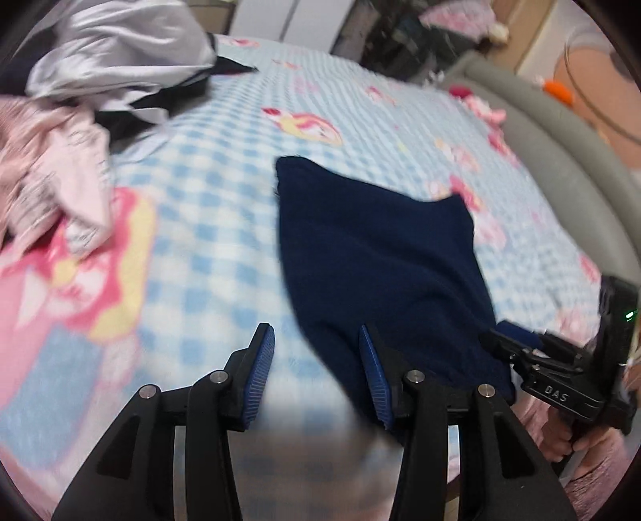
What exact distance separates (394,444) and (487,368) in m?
0.101

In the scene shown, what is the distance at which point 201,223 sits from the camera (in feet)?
0.490

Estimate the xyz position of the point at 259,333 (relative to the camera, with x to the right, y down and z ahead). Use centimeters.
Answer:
(-2.5, 2.9, 10.5)

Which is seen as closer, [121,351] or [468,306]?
[121,351]

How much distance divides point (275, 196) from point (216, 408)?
0.549ft

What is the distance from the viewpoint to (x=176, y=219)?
0.459 ft

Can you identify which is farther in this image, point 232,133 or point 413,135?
point 413,135

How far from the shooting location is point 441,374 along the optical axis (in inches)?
5.34

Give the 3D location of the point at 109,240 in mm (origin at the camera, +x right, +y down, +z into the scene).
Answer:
(-121, -15, 108)

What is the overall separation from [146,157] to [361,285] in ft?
0.659

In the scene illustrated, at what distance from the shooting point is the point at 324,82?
56.2 centimetres

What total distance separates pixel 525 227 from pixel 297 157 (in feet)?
1.807

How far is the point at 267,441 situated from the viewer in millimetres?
90

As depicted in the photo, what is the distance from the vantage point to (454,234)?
0.779 feet

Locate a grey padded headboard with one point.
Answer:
[561,160]

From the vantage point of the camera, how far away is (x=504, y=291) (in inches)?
9.06

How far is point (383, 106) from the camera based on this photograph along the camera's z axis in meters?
0.599

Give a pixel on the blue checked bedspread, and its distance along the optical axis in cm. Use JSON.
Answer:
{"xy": [224, 225], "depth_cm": 15.7}

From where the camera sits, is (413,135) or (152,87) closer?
(152,87)

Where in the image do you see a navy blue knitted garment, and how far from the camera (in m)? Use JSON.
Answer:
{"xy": [381, 265], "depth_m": 0.168}
